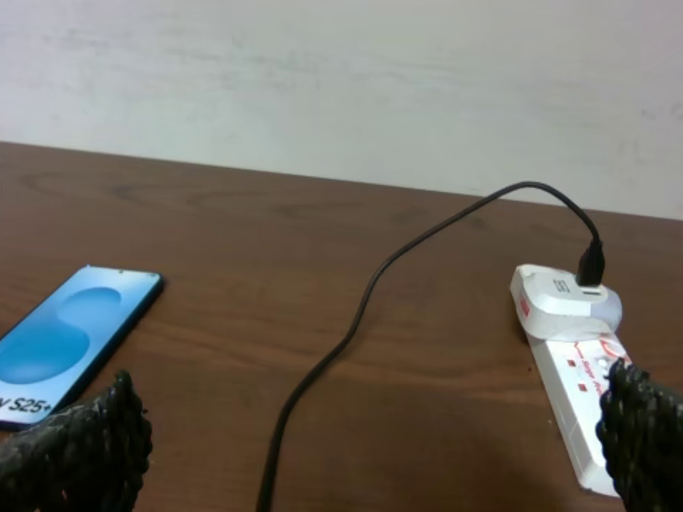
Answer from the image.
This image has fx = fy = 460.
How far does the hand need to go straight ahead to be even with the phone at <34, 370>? 159 mm
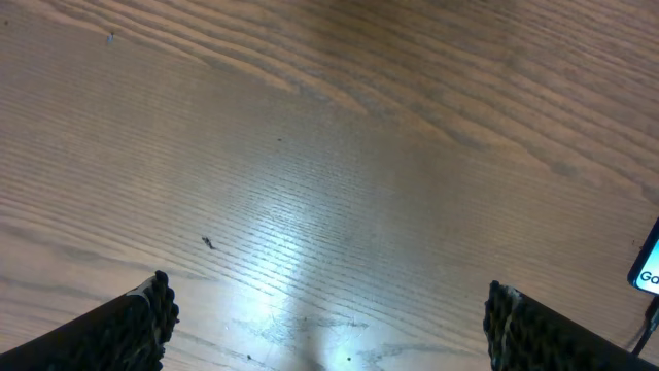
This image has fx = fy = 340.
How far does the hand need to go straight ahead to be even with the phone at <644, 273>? 156 mm
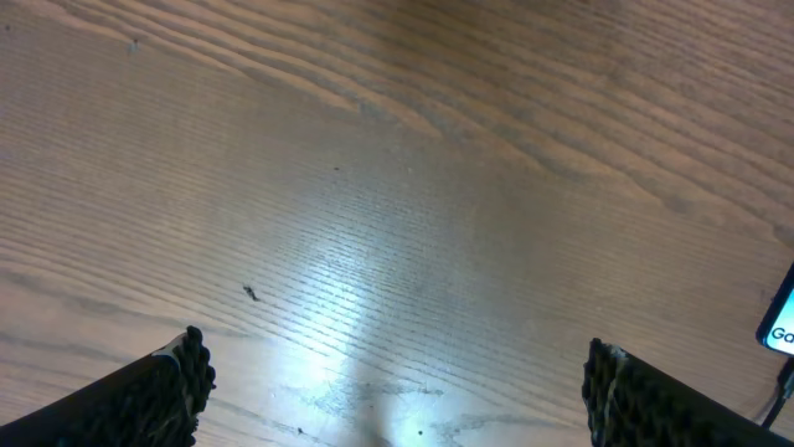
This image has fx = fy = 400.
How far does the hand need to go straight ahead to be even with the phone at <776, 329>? 156 mm
